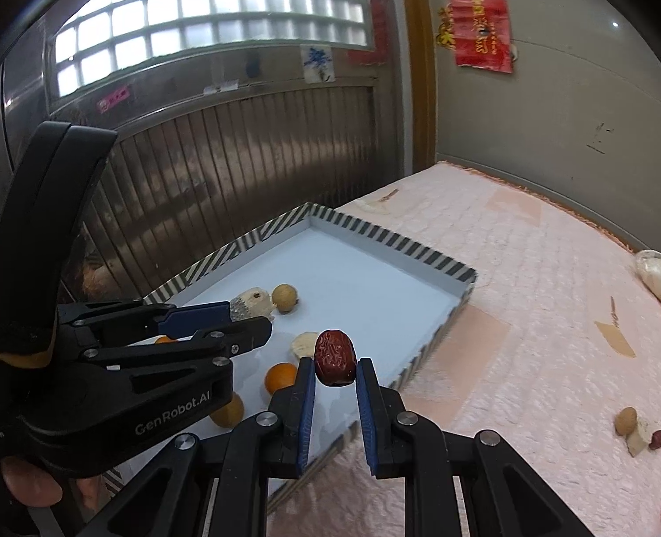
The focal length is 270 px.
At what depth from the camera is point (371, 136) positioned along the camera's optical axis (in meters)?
0.601

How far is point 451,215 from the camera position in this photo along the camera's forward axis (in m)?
0.368

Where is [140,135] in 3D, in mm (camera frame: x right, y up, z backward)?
(-261, 195, -274)

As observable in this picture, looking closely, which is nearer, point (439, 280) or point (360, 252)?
point (439, 280)

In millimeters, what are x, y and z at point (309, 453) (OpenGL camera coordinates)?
(-14, -116, -141)

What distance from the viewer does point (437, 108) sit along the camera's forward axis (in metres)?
0.647

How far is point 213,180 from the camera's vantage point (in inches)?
15.39

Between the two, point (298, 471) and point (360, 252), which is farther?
point (360, 252)

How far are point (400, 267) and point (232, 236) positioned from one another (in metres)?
0.315

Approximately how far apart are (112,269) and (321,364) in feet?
1.235

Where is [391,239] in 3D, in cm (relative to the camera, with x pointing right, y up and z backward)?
(6.2, 3.0, -26.9)

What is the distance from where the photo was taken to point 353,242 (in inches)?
12.22

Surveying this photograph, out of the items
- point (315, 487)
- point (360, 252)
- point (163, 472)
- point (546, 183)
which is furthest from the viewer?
point (546, 183)

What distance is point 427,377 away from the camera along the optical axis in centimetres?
17.8

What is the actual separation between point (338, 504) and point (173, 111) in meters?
0.462

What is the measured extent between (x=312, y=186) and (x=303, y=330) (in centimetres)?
39.3

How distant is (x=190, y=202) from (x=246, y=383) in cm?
31.4

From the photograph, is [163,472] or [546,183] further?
[546,183]

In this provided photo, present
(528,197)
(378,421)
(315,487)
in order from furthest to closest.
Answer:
1. (528,197)
2. (315,487)
3. (378,421)

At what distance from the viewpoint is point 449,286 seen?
23.5 centimetres

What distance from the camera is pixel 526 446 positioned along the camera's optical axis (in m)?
0.119

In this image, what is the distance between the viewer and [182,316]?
0.475 ft

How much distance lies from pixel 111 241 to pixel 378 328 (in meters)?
0.380
